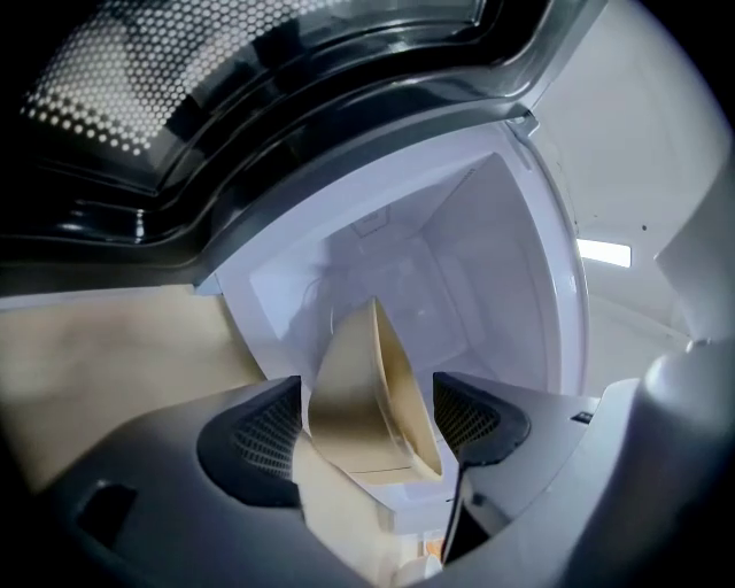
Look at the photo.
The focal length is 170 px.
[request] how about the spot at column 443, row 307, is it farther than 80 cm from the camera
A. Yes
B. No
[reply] B
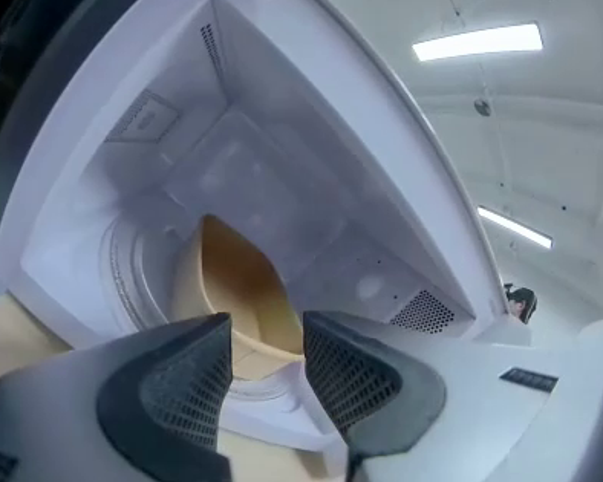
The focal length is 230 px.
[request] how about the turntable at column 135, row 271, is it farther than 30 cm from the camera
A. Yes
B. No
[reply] B
